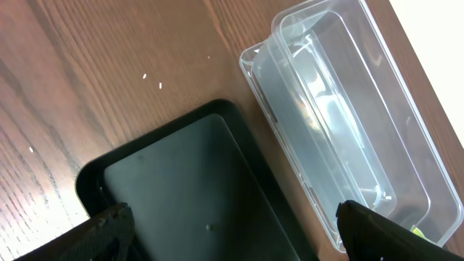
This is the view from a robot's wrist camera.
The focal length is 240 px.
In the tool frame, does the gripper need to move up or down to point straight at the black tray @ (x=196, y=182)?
down

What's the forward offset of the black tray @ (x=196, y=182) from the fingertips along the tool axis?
165 millimeters

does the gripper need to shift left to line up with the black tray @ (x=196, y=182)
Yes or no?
yes

